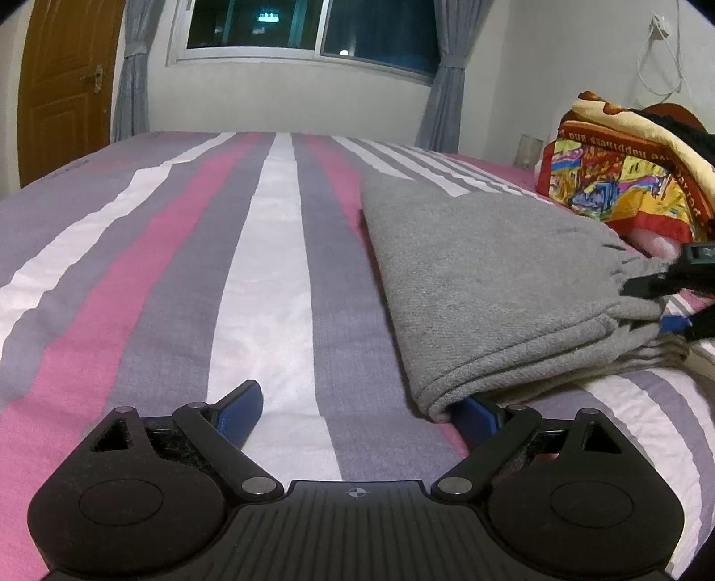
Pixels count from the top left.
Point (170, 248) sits 22.5 cm from the camera.
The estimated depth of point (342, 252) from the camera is 25.4 cm.
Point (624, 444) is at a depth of 6.0 cm.
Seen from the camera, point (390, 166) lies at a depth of 66.0 cm.
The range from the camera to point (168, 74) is 129.6 cm.
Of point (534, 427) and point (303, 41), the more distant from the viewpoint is point (303, 41).
